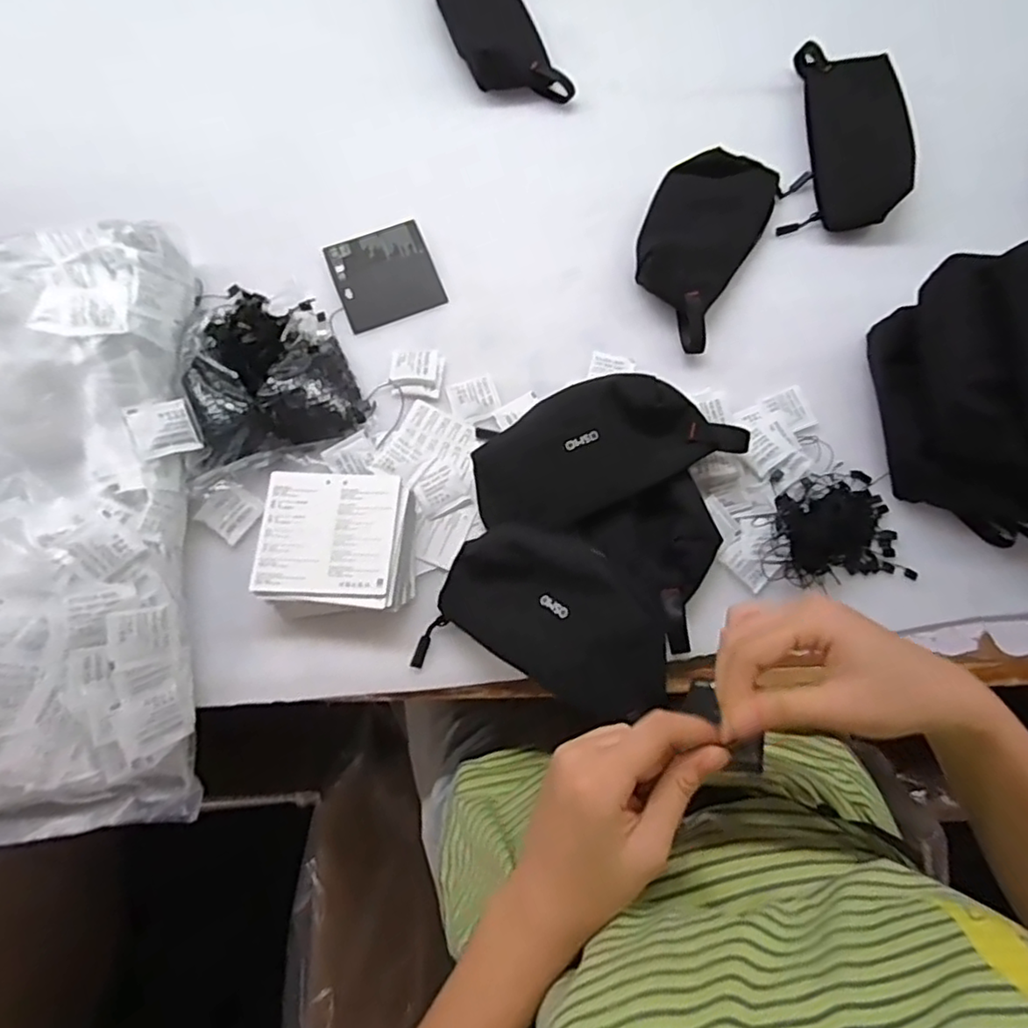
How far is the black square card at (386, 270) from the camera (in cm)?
57.4
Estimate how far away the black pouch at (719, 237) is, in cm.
58.1
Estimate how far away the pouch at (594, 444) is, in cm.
50.1
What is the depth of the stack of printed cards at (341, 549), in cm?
47.9
